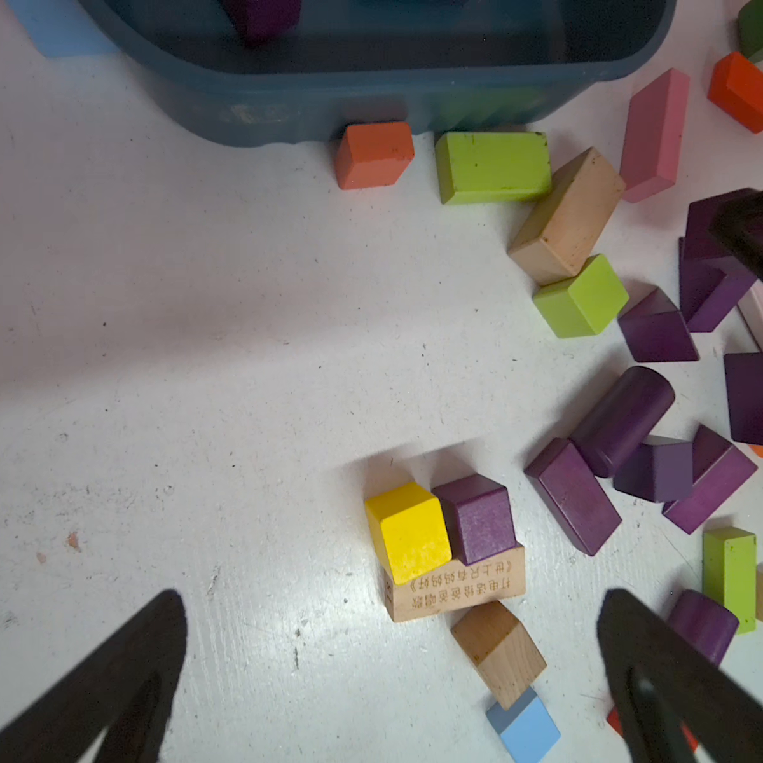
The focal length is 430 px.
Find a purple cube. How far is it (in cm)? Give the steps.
Pixel: (478, 519)
Opposite edges: (447, 528), (510, 507)
Size in pixels = √((510 - 447)² + (528 - 507)²) = 66 px
Actual size ≈ 3.2 cm
Distance = focal length · actual size / size in pixels = 430 · 3.2 / 66 = 20.8 cm
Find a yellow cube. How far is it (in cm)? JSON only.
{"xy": [405, 527], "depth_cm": 18.8}
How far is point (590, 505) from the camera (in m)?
0.24
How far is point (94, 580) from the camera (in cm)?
17.8
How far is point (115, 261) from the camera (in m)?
0.18
